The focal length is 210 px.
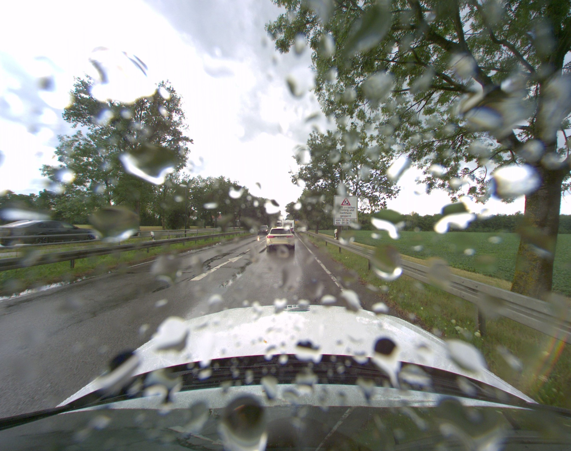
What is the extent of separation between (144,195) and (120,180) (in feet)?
21.1

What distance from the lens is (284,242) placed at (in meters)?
13.0

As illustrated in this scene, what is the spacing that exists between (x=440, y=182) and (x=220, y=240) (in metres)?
18.8

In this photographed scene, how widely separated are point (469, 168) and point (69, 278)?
1605 cm

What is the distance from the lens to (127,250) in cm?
956

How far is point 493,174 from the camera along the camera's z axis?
418 inches

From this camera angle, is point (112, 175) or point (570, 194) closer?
point (570, 194)

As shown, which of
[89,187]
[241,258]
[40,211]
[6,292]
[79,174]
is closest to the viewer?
[6,292]

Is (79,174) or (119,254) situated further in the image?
(79,174)

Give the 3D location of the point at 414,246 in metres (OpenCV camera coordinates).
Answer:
(16.75, 2.93, 28.54)

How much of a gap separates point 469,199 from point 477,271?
18.0 feet

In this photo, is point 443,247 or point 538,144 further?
point 443,247

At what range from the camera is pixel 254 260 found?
9.34 meters

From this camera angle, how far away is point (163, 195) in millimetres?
43482

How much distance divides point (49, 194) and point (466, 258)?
122m

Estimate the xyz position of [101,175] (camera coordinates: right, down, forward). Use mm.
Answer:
(-22502, -5721, 25489)

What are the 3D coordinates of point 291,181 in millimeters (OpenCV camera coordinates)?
(267, -4723, 23900)

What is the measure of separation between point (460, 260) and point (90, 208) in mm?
37600

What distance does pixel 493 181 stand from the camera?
975cm

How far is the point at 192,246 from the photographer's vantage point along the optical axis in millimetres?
15307

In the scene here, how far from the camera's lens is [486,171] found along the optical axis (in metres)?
8.83

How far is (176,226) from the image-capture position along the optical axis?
4893cm

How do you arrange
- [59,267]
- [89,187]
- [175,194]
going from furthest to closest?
[175,194] > [89,187] > [59,267]
